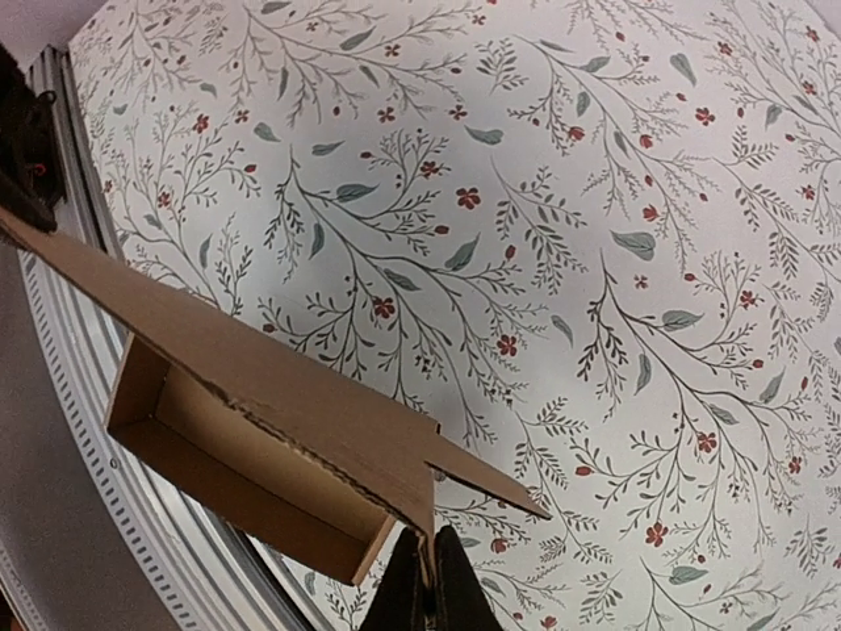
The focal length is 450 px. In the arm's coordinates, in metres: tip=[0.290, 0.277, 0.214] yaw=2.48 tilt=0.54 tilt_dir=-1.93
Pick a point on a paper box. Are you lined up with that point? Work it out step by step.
Paper box: pixel (193, 417)
Spot straight below the gripper: (481, 413)
Offset right in the image ≈ -0.178 m
Offset up in the image ≈ 0.002 m
Image right, in the arm's axes = (cos(yaw), sin(yaw)) = (cos(2.48), sin(2.48)) = (-0.789, 0.614)
Image up, in the arm's axes = (-sin(yaw), cos(yaw)) = (-0.614, -0.789)
Move = offset right * image right + offset up * image up = -0.178 * (-0.789, 0.614) + 0.002 * (-0.614, -0.789) = (0.139, -0.111) m
Goal = tip + move = (0.290, 0.277) + (0.139, -0.111) = (0.429, 0.166) m
Length of the move = sqrt(0.139^2 + (-0.111)^2) = 0.178 m
Lined up (within 0.02 m)? 0.178 >= 0.02, so no
